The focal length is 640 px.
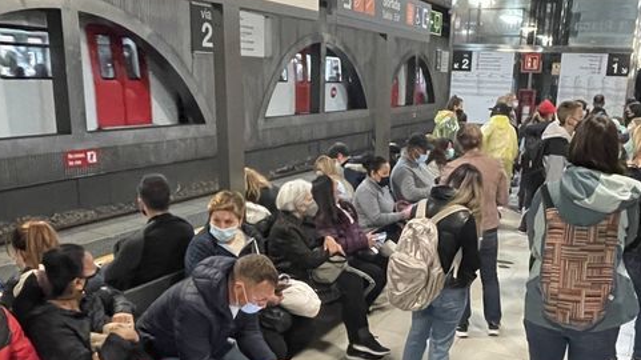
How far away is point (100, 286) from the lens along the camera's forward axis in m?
3.84

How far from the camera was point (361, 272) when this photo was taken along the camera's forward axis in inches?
202

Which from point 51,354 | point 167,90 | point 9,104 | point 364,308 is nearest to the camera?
point 51,354

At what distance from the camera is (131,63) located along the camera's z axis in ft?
34.6

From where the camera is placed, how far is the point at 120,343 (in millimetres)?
2765

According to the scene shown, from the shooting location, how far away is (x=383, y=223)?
224 inches

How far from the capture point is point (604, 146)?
116 inches

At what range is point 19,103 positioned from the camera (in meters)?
8.98

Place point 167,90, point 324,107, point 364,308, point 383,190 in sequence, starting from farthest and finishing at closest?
point 324,107 > point 167,90 > point 383,190 > point 364,308

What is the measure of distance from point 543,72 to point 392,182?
47.2 feet

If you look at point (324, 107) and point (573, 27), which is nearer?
point (324, 107)

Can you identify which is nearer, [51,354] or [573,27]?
[51,354]

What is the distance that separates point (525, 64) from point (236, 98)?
13.3 m

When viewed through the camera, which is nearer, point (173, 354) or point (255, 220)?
point (173, 354)

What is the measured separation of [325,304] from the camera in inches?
204

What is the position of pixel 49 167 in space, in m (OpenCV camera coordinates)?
(-3.52, -0.10, 8.89)

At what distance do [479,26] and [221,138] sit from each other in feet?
56.8

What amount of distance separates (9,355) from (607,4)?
69.4 feet

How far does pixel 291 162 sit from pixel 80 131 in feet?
17.7

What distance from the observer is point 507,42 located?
21746 mm

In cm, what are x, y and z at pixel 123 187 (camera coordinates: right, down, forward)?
(-296, 18, 1013)

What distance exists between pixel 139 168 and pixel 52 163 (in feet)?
5.14

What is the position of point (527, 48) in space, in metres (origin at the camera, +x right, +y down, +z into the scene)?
(5.69, -3.48, 17.54)
